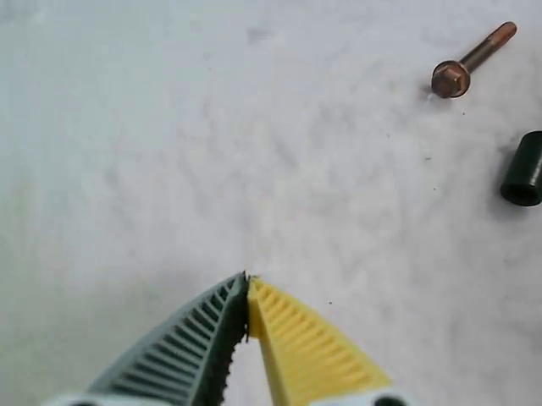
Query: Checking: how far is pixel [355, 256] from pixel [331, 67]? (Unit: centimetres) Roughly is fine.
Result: 11 centimetres or so.
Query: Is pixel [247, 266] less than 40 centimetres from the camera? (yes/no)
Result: yes
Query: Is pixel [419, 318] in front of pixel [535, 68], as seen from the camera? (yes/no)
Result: yes
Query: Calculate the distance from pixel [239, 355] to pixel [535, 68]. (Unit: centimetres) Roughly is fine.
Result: It's about 22 centimetres.
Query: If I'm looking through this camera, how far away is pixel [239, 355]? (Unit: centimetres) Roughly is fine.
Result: It's about 15 centimetres away.
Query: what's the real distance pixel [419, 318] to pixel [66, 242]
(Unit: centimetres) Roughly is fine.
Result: About 16 centimetres apart.
